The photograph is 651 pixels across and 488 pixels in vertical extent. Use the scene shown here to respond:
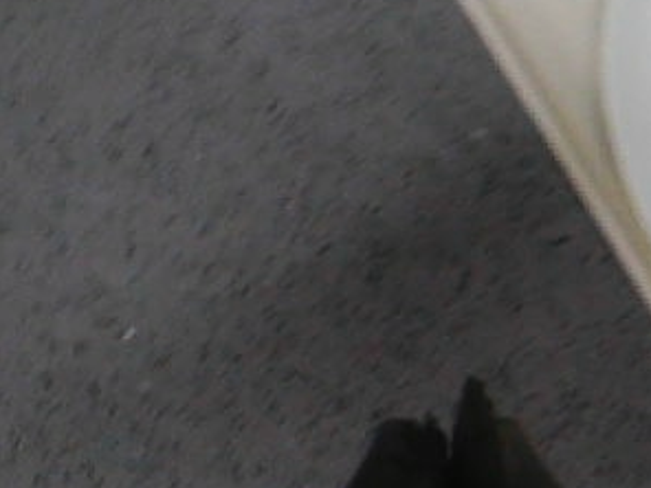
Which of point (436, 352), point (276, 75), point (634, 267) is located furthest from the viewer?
point (276, 75)

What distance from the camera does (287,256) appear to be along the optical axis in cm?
29.6

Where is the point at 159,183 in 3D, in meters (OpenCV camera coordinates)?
(-0.046, -0.017, 0.309)

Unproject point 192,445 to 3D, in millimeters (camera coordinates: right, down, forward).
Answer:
(-35, 54, 297)

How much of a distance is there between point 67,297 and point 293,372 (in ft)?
0.228

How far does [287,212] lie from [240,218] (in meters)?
0.013

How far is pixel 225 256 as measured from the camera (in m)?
0.301

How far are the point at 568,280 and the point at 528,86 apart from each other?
50 mm

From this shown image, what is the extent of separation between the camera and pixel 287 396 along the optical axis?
0.955 feet

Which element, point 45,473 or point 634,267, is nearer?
point 634,267

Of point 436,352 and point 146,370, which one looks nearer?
point 436,352

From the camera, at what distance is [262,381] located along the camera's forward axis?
29.4 centimetres

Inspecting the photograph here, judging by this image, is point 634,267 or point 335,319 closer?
point 634,267

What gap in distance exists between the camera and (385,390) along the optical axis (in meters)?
0.283

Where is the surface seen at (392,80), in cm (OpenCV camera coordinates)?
(1.8, -4.4, 29.2)

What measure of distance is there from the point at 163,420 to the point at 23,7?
127mm

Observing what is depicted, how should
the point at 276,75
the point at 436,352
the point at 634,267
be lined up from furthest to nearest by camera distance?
1. the point at 276,75
2. the point at 436,352
3. the point at 634,267

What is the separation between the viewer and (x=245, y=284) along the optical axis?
29.8cm

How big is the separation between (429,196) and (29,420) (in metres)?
0.128

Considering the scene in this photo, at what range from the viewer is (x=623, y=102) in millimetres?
254

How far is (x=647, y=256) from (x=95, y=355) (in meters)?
0.153

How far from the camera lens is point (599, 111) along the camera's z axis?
27.0 cm

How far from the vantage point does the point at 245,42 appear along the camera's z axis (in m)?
0.306
